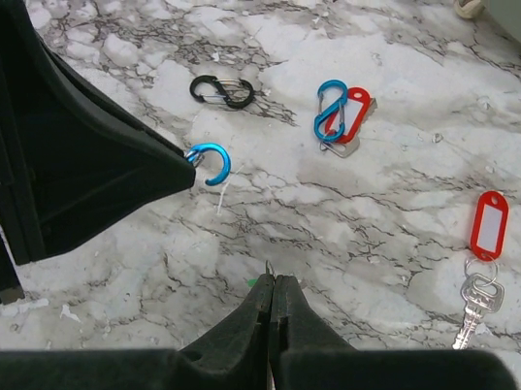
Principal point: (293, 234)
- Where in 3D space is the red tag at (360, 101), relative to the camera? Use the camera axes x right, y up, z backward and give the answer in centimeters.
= [4.9, 9.8, -28.1]
